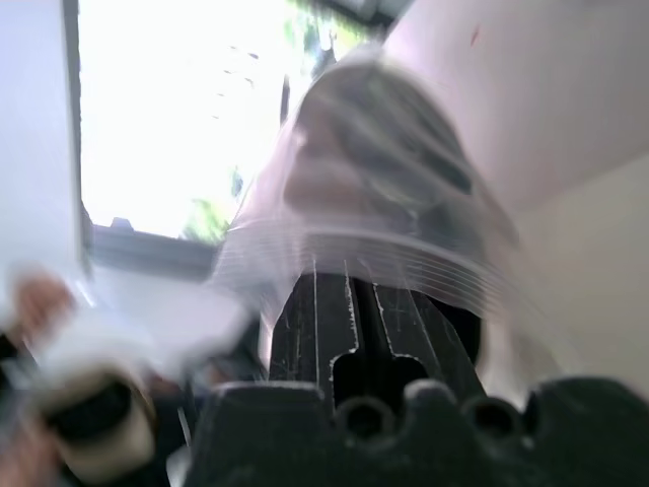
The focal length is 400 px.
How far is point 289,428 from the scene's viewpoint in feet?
0.172

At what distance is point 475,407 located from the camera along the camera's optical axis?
58 mm

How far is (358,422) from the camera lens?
6.2cm

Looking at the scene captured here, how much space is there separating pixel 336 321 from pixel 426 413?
0.019 m

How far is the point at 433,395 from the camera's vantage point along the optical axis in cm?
6.0

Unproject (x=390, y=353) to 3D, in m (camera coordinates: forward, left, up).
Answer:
(0.062, -0.011, -0.017)

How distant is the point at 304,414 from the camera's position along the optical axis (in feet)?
0.179

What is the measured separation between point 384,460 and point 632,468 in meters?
0.029

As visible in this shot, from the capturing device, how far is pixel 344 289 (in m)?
0.070

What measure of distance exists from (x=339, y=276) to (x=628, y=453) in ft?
0.154

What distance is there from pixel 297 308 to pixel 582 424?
4.4cm

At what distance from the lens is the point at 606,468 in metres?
0.047

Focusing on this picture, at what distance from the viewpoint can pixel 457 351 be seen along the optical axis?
0.210 ft

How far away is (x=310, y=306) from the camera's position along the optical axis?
6.8 centimetres

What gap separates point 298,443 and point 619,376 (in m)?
0.202

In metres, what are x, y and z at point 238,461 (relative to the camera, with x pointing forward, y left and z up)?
(0.048, 0.010, -0.027)

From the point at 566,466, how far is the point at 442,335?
0.077ft

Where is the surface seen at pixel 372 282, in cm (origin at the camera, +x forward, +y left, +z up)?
(7.3, -1.0, -0.7)
